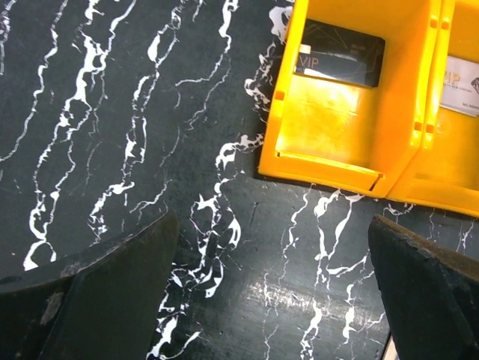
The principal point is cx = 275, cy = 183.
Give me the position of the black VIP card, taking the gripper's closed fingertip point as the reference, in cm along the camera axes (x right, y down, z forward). [6.8, -15.1, 18.2]
